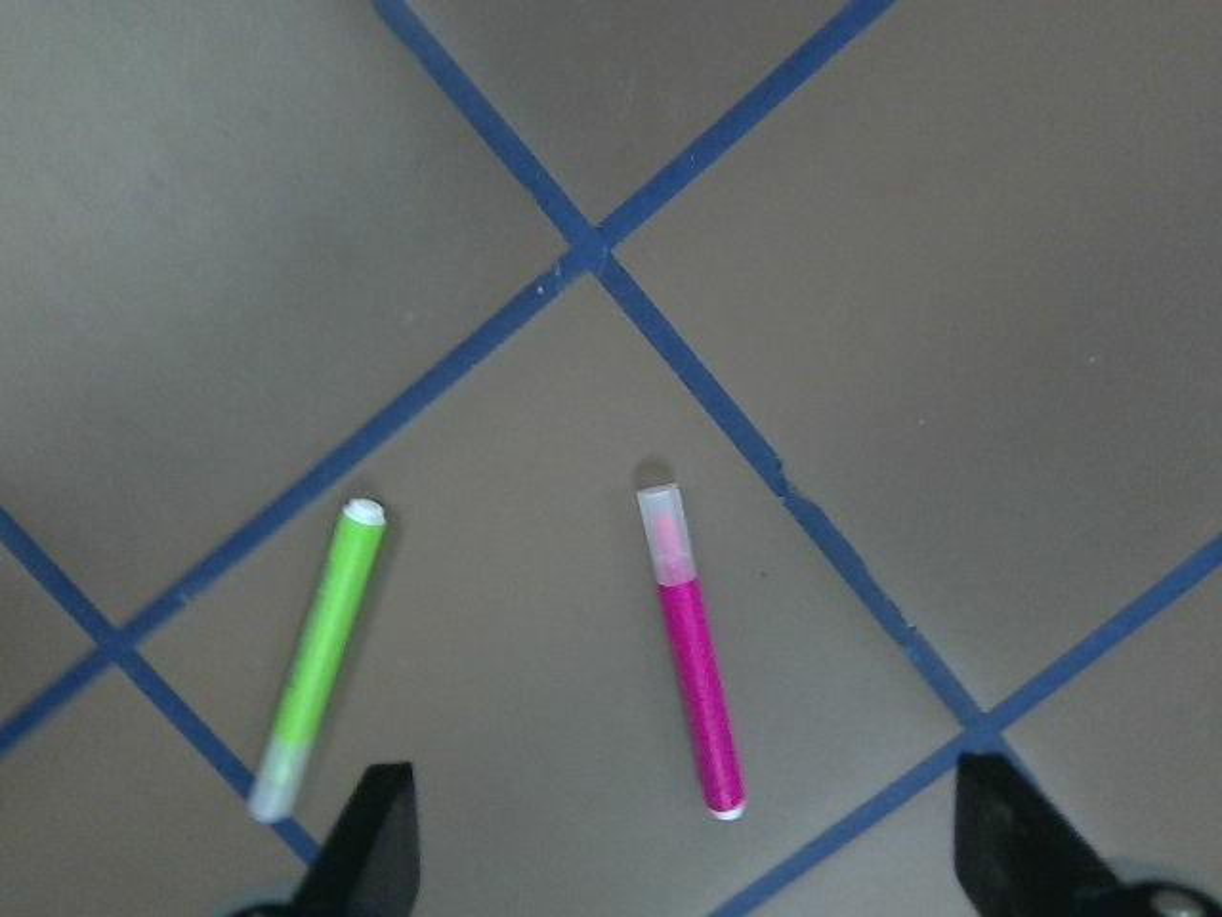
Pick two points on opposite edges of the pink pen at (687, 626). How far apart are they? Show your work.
Real size ≈ 13.0 cm
Endpoints: (657, 488), (730, 818)
Apparent size = √((730 - 657)² + (818 - 488)²) = 338 px
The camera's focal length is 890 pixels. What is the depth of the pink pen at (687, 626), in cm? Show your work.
Depth = focal length · real size / apparent size = 890 · 13.0 / 338 = 34.2 cm
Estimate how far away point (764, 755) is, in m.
0.345
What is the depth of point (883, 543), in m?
0.331
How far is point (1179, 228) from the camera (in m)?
0.310
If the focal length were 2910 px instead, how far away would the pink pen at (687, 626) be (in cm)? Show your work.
Depth = focal length · real size / apparent size = 2910 · 13.0 / 338 = 111.9 cm
